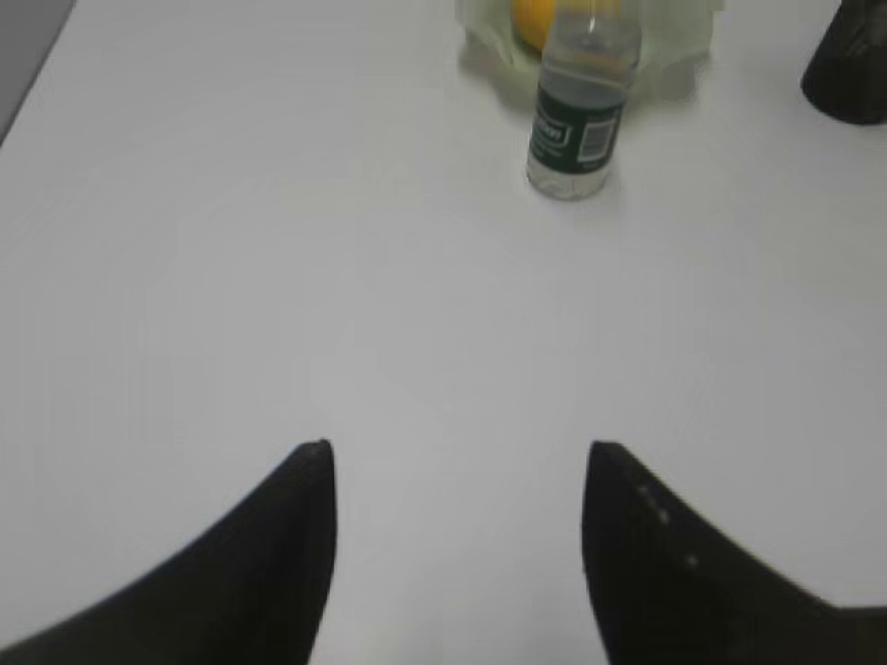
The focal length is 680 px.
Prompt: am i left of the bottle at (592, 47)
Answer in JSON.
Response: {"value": true}

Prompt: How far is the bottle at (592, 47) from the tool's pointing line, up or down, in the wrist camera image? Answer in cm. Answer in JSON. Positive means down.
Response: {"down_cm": -7.5}

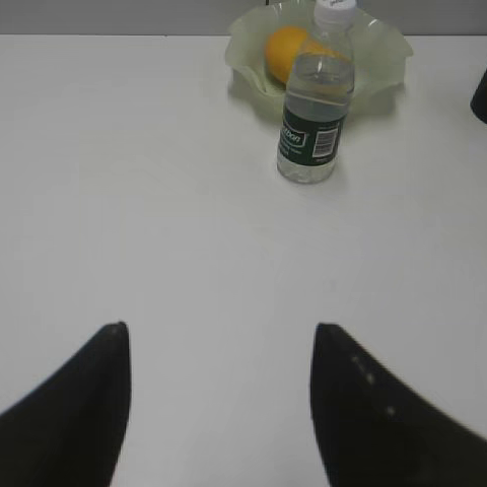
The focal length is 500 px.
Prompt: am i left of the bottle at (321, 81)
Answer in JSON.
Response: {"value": true}

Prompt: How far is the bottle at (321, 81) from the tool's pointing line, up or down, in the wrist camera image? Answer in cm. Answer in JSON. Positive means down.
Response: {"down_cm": -3.9}

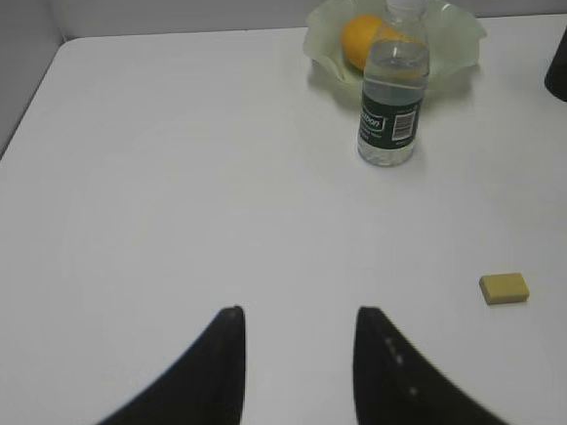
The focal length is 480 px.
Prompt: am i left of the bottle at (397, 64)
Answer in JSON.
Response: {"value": true}

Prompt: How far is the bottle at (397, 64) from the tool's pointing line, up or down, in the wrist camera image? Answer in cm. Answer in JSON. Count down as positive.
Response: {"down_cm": -4.6}

